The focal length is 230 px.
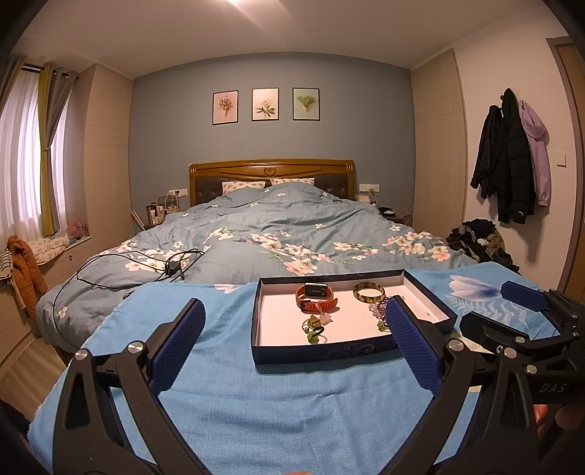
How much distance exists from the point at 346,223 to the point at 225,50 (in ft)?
7.683

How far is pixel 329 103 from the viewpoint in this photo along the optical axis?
219.9 centimetres

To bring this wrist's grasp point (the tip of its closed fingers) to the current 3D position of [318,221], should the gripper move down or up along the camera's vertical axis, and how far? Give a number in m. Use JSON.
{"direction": "up", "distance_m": 0.116}

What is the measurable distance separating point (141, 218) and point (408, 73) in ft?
12.965

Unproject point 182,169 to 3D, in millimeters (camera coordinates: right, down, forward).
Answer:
(-1289, -760, 2285)

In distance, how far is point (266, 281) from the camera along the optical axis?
16.19 inches

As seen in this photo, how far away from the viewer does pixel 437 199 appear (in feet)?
6.862

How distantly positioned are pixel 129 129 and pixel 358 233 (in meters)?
2.932

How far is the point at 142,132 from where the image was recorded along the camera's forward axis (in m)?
2.098

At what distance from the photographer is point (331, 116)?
2.246 metres

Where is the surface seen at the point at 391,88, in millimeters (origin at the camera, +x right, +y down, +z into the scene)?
(1200, -1813, 2165)

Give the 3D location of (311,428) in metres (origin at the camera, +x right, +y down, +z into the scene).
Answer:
(0.016, 0.182, 0.153)

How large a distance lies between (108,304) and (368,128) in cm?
272.2

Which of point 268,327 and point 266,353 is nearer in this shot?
point 266,353

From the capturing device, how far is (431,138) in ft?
6.681

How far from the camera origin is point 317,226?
1.308 metres

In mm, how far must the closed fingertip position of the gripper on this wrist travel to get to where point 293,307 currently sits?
252

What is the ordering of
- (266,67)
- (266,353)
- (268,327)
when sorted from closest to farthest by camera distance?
(266,353) < (268,327) < (266,67)

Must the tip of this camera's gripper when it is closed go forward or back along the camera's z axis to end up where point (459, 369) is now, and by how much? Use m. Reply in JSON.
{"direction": "back", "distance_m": 0.081}

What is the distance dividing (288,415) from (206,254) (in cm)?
59.2

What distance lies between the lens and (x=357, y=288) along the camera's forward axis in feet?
1.355

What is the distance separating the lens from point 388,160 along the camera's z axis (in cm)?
241.7

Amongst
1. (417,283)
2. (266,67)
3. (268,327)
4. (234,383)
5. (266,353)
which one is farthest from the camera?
(266,67)

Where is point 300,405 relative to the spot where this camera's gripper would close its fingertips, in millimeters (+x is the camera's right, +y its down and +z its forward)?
(6, 139, 51)

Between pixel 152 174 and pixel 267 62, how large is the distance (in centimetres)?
189.9

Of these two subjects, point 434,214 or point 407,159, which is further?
point 407,159

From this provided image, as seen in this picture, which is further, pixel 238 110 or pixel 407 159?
pixel 407 159
